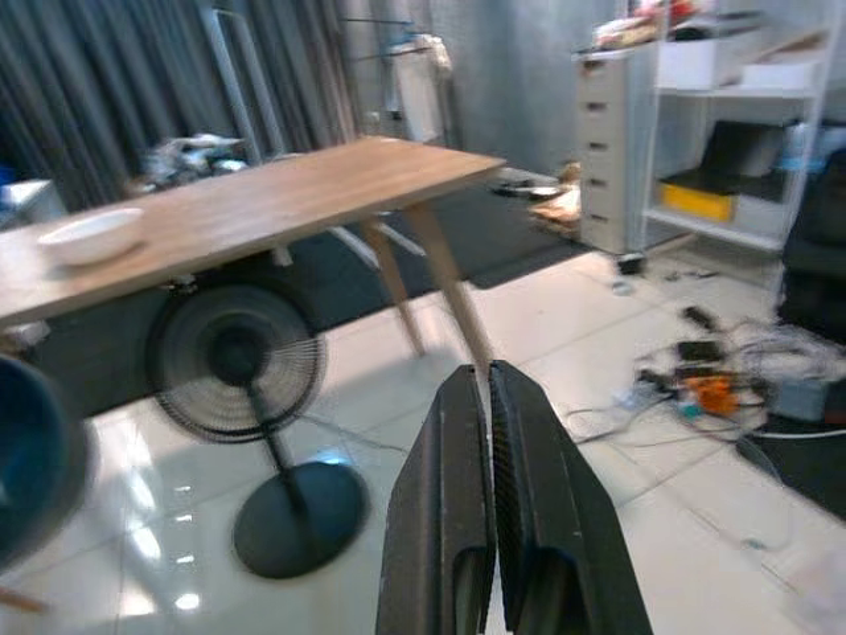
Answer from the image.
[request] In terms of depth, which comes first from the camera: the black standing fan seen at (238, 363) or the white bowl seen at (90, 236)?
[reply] the white bowl
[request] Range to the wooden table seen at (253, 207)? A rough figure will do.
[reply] 35 in
